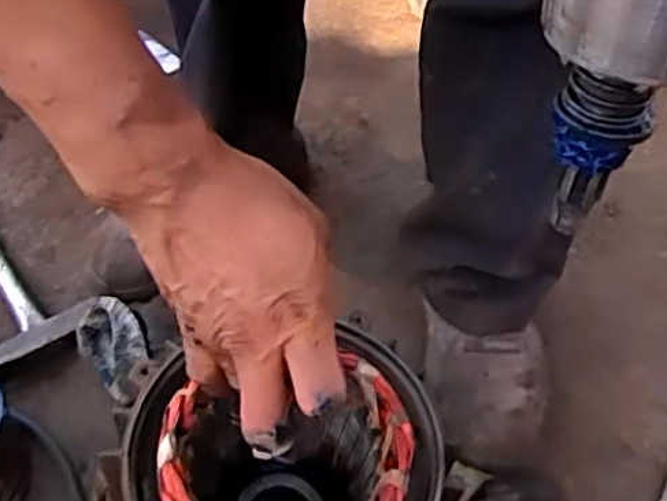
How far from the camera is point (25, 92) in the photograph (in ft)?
1.064

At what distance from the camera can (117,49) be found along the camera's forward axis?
0.321m

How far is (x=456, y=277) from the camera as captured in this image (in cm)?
65.4

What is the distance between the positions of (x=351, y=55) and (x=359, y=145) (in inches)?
8.21

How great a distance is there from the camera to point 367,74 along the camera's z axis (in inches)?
39.52

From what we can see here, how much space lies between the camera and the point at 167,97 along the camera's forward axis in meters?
0.336

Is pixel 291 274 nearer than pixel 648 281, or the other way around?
pixel 291 274

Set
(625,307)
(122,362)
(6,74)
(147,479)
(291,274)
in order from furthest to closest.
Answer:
1. (625,307)
2. (122,362)
3. (147,479)
4. (291,274)
5. (6,74)

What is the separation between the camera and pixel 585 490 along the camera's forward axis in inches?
26.87

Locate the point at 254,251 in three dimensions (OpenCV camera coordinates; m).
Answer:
(-0.037, 0.000, 0.362)

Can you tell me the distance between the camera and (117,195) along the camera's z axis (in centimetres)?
34.6

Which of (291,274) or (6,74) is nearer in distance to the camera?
(6,74)

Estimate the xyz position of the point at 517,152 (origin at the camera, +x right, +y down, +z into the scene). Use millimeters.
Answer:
(144, -78, 601)

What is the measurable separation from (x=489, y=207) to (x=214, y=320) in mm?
314

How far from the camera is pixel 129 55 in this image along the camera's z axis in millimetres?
323

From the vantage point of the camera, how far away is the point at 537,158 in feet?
1.965

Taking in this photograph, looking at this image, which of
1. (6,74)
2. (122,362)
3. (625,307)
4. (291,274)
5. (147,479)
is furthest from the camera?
(625,307)

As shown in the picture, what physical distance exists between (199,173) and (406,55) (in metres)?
0.741

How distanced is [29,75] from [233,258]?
118mm

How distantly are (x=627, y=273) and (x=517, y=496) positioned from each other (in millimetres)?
325

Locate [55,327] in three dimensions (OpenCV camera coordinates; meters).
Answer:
(-0.253, 0.069, 0.714)

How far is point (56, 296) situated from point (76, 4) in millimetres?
519
